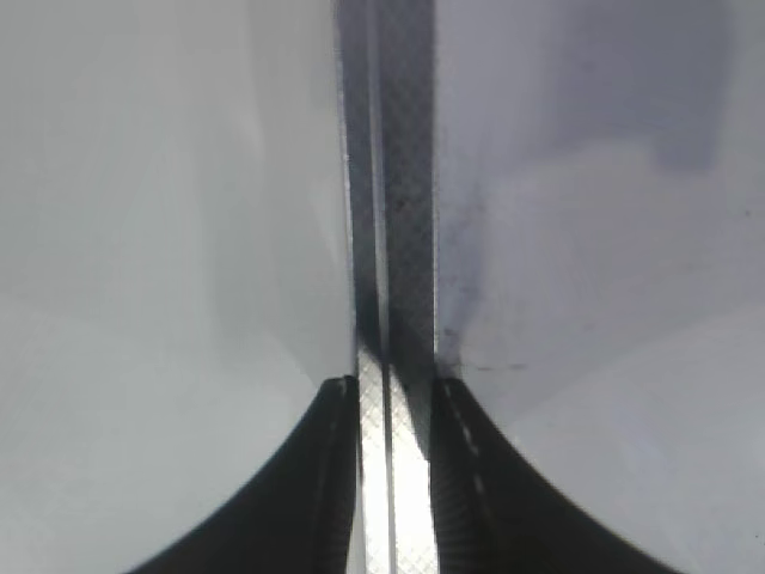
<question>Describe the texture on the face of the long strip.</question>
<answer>A fine crosshatched diamond pattern</answer>
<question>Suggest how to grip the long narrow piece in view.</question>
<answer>Gently, by its two long edges</answer>
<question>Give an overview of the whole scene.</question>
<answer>A long, straight grey strip with a line along its length runs from the top of the view to the bottom, over a pale, smooth surface. Two dark gripper fingers reach in from the bottom, one on either side of it. Soft shadows fall across the surface, and the lower part of the strip is brightly lit.</answer>
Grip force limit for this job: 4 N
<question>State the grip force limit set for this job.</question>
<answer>4 N</answer>
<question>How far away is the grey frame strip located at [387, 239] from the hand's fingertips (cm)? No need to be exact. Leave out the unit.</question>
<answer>4</answer>
